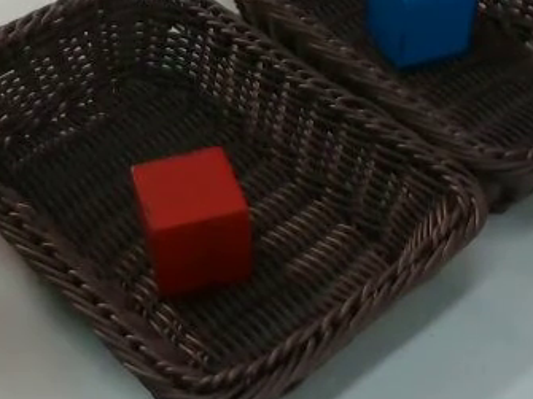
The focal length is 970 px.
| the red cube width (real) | 51 mm |
